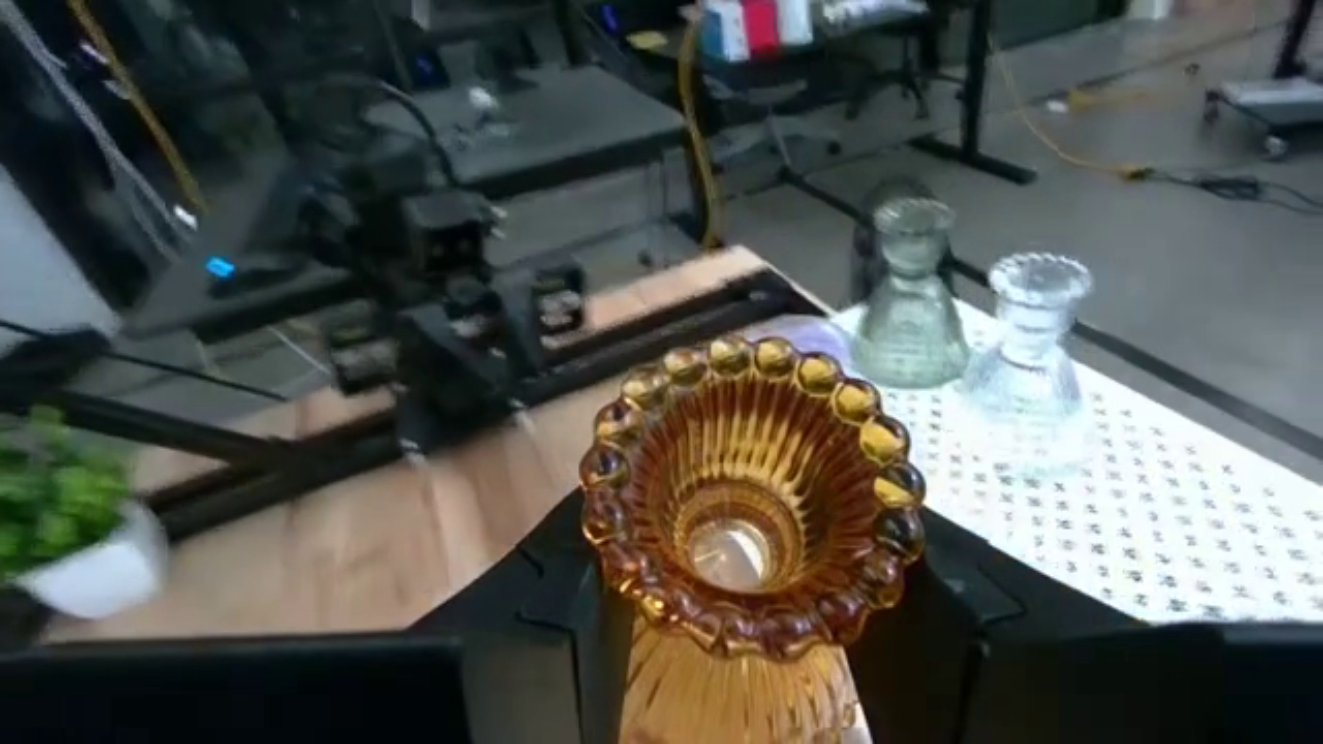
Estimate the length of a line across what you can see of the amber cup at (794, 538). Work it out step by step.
True size ≈ 3.7 cm
Edges: (594, 543), (922, 535)
Size in pixels = sqrt((922 - 594)^2 + (543 - 535)^2) = 328 px
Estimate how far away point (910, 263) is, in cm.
35.8
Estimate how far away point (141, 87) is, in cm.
227.1
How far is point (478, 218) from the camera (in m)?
0.438
